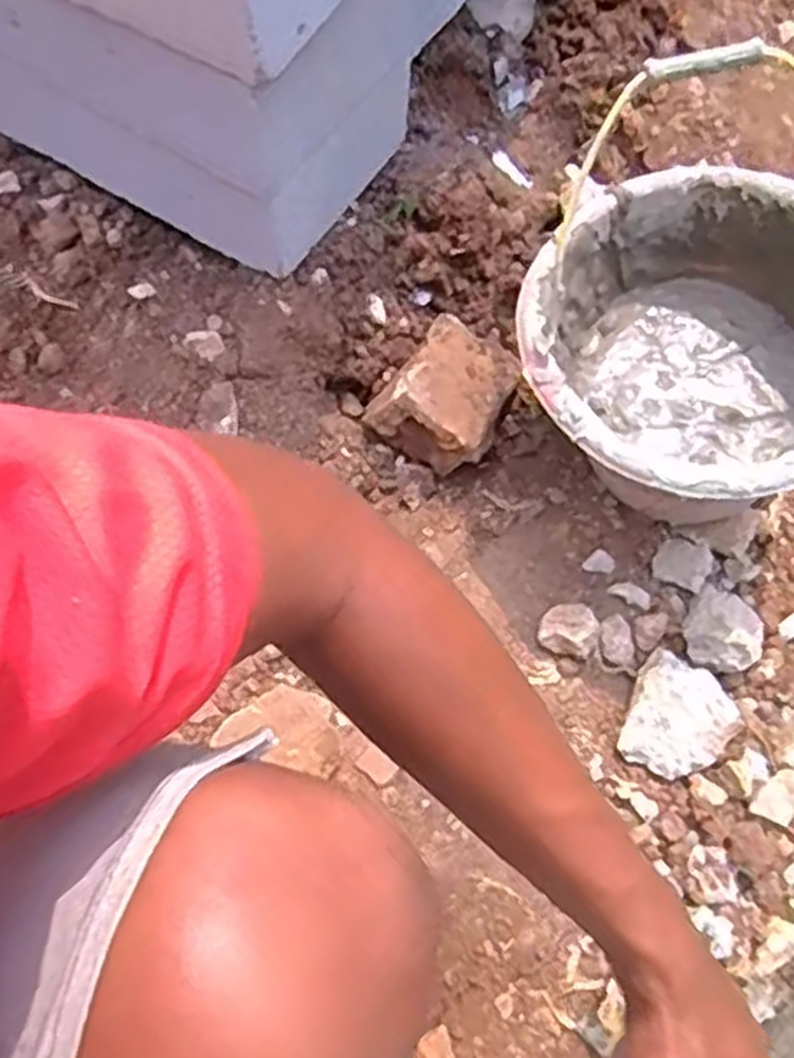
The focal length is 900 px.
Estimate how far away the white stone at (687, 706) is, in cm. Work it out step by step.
Endpoints: (705, 669), (651, 774)
Physical size ≈ 9.6 cm
Size in the image = √((705 - 651)² + (774 - 669)²) = 118 px
Depth = focal length × physical size / size in the image = 900 × 9.6 / 118 = 73.2 cm
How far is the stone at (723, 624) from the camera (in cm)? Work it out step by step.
Endpoints: (723, 589), (723, 674)
Physical size ≈ 7.1 cm
Size in the image = 674 - 589 = 85 px
Depth = focal length × physical size / size in the image = 900 × 7.1 / 85 = 75.2 cm
